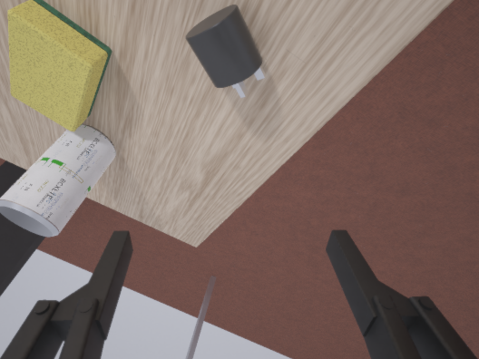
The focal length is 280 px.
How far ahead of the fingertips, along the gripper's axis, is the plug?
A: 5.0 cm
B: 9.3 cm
B
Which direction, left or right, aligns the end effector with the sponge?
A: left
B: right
A
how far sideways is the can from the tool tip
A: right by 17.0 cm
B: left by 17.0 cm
B
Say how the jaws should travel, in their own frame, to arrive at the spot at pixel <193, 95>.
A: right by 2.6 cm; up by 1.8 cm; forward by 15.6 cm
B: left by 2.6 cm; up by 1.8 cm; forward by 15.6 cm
B
